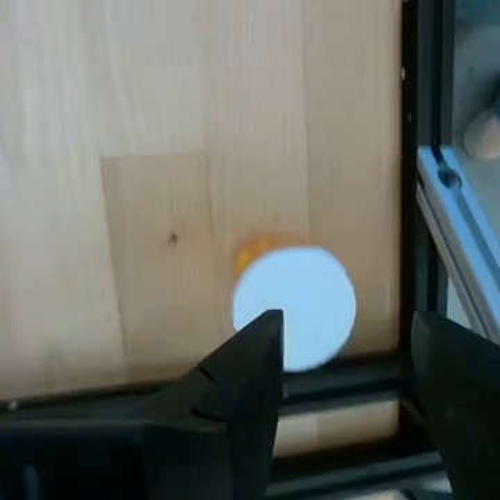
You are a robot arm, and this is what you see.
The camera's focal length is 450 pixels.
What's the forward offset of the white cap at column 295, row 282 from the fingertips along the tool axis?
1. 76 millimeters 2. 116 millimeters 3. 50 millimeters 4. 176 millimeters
3. 50 millimeters
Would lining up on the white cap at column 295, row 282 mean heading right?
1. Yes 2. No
2. No
